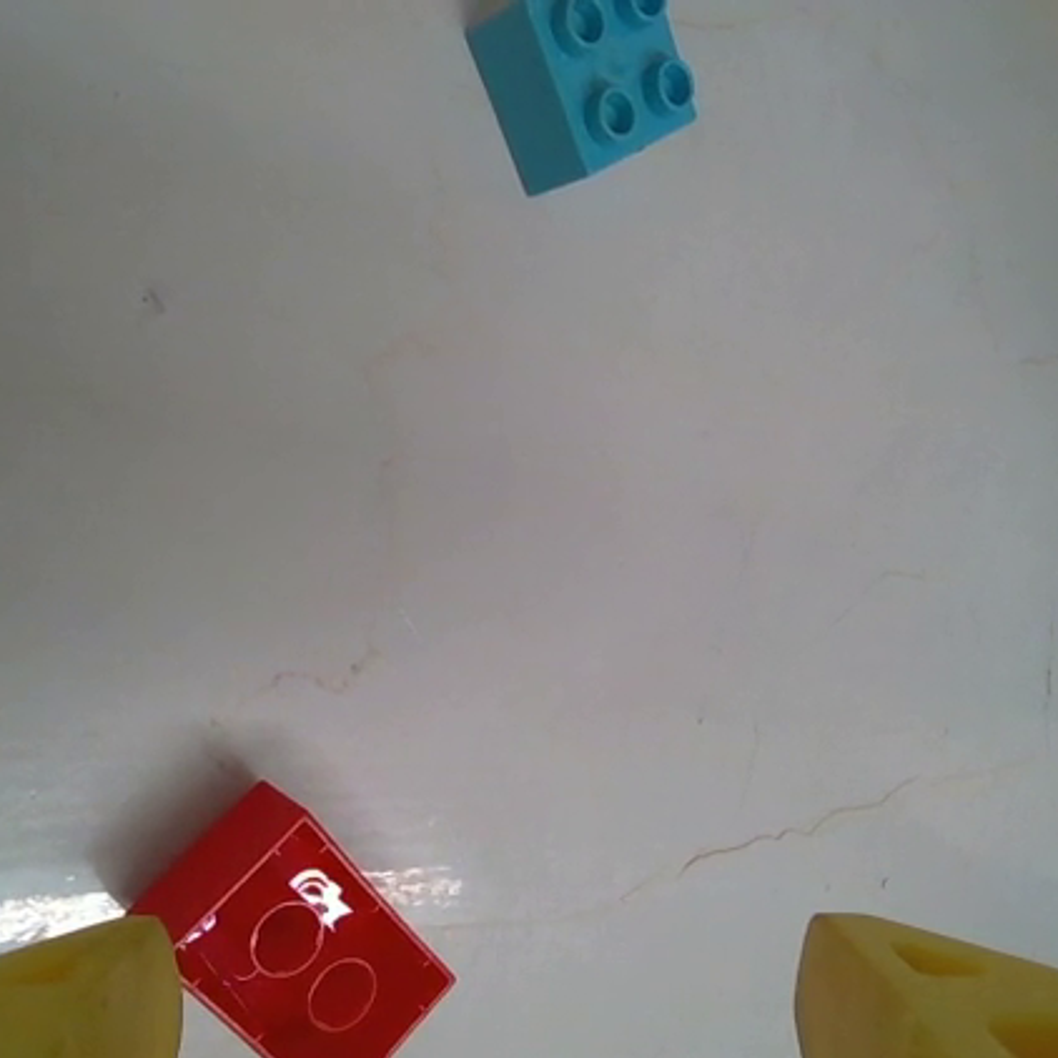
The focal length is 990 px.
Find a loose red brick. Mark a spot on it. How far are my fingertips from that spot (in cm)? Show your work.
Where the fingertips would meet: at (486, 967), depth ≈ 9.4 cm
Loose red brick: at (297, 948), depth ≈ 16.0 cm
Ahead = object depth - fingertip depth = 16.0 - 9.4 = 6.6 cm
Right of the fingertips ≈ -3.0 cm
Down from the fingertips ≈ 2.2 cm
Distance = √(ahead² + right² + down²) = √(6.6² + (-3.0)² + 2.2²) = 7.6 cm
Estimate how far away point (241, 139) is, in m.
0.162
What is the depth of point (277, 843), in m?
0.155
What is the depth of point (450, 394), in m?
0.190
